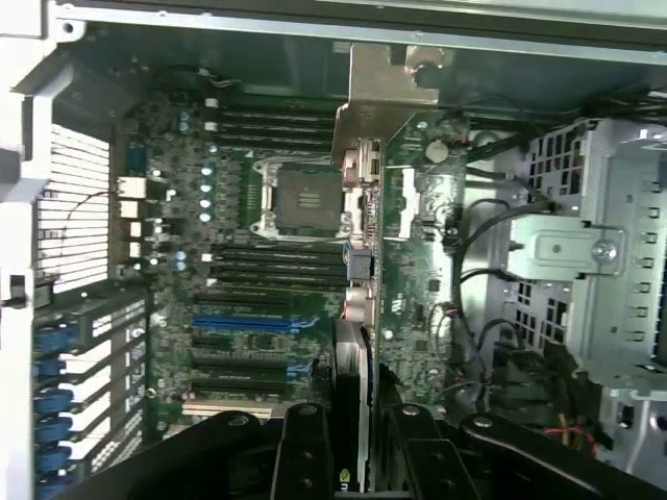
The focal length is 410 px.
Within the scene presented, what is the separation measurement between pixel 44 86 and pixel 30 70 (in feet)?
0.040

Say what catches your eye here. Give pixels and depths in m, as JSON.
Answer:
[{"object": "gpu", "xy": [360, 303], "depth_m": 0.147}, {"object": "drive cage", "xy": [593, 260], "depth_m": 0.305}]

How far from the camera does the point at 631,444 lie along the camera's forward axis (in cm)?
28.3

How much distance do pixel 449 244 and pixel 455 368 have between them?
0.392 ft

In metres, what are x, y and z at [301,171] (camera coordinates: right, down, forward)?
(-0.028, -0.076, 0.371)

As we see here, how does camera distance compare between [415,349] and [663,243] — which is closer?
[663,243]

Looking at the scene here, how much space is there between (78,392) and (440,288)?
0.302 meters

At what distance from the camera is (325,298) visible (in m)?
0.383

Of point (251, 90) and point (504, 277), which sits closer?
point (251, 90)

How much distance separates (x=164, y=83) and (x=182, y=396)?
0.911 feet

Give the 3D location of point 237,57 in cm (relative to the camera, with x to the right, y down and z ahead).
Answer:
(-6.5, -13.4, 27.6)

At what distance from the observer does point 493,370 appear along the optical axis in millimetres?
349

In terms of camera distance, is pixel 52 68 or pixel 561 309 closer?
pixel 52 68

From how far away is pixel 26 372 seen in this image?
0.753ft

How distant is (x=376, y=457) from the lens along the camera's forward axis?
0.121 metres

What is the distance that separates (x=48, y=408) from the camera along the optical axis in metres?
0.258

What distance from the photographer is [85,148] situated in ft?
0.971

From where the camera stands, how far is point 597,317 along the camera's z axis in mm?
311
